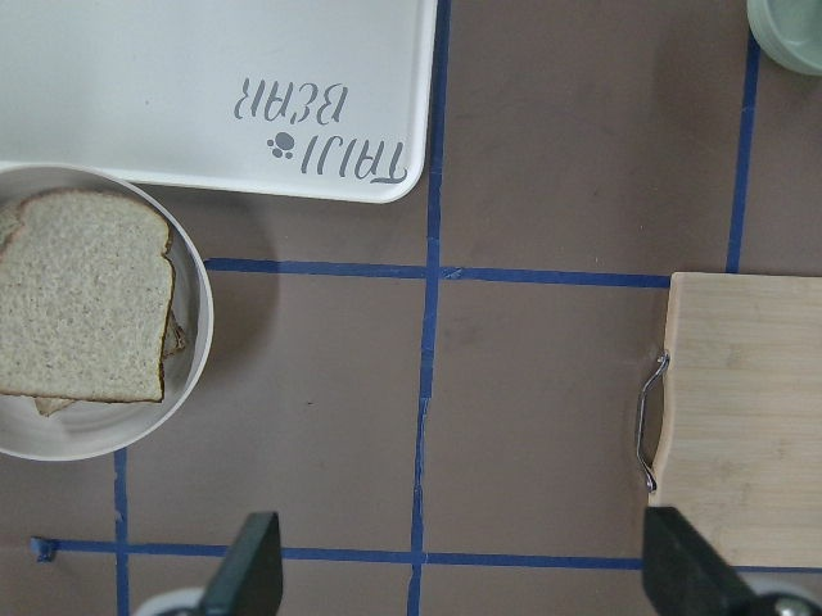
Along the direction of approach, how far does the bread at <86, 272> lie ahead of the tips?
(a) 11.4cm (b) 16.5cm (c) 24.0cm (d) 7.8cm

(c) 24.0cm

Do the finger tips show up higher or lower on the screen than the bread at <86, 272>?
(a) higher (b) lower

(b) lower

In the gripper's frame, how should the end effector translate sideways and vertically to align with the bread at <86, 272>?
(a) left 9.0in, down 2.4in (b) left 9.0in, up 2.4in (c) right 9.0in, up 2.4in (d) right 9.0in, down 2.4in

(b) left 9.0in, up 2.4in

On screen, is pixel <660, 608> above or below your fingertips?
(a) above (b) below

(b) below

